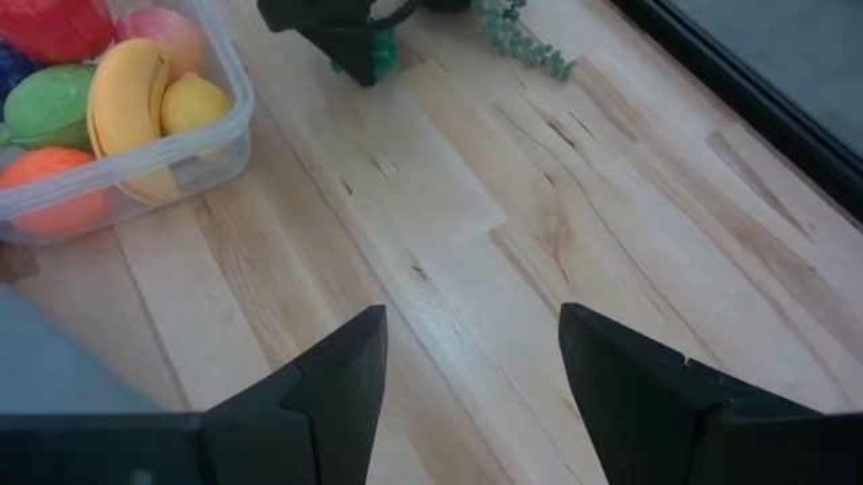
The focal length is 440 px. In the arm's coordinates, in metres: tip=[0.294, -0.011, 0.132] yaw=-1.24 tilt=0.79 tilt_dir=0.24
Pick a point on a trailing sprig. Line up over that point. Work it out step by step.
Trailing sprig: pixel (517, 46)
Going straight down, the gripper lands at: (426, 387)
Gap right in the picture ≈ 0.071 m
Gap up in the picture ≈ 0.268 m
Picture right, in the arm's axes = (cos(yaw), sin(yaw)) = (cos(-1.24), sin(-1.24)) = (0.325, -0.946)
Picture up, in the arm's axes = (-sin(yaw), cos(yaw)) = (0.946, 0.325)
Move = gap right × picture right + gap up × picture up = 0.071 × (0.325, -0.946) + 0.268 × (0.946, 0.325) = (0.277, 0.020) m
Target = tip + move = (0.294, -0.011) + (0.277, 0.020) = (0.571, 0.009) m
Length of the move = √(0.277² + 0.020²) = 0.278 m
Lined up already (within 0.02 m)? 0.278 ≥ 0.02, so no
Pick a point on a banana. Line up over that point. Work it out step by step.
Banana: pixel (130, 80)
Going straight down, the gripper lands at: (426, 387)
Gap right in the picture ≈ -0.173 m
Gap up in the picture ≈ 0.155 m
Picture right, in the arm's axes = (cos(yaw), sin(yaw)) = (cos(-1.24), sin(-1.24)) = (0.325, -0.946)
Picture up, in the arm's axes = (-sin(yaw), cos(yaw)) = (0.946, 0.325)
Move = gap right × picture right + gap up × picture up = -0.173 × (0.325, -0.946) + 0.155 × (0.946, 0.325) = (0.090, 0.214) m
Target = tip + move = (0.294, -0.011) + (0.090, 0.214) = (0.384, 0.203) m
Length of the move = √(0.090² + 0.214²) = 0.232 m
Lined up already (within 0.02 m)? 0.232 ≥ 0.02, so no
